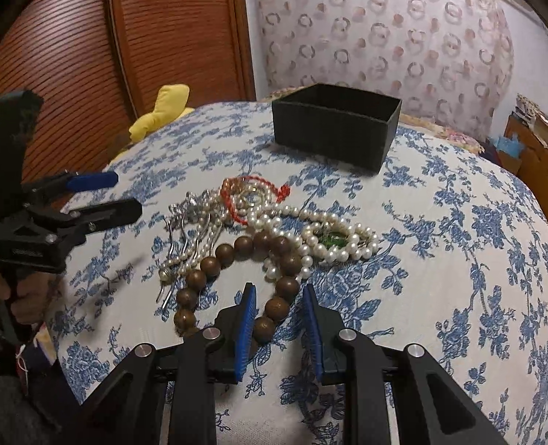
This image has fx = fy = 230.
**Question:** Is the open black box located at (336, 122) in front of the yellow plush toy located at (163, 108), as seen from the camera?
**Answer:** Yes.

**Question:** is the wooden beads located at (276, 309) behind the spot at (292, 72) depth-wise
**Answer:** No.

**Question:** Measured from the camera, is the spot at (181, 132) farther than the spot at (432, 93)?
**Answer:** No.

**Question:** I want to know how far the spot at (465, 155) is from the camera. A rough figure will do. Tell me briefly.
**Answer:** 24 cm from the camera.

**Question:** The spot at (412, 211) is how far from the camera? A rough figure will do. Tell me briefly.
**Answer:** Depth: 17 cm.

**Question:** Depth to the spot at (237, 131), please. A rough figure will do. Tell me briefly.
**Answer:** Approximately 31 cm.

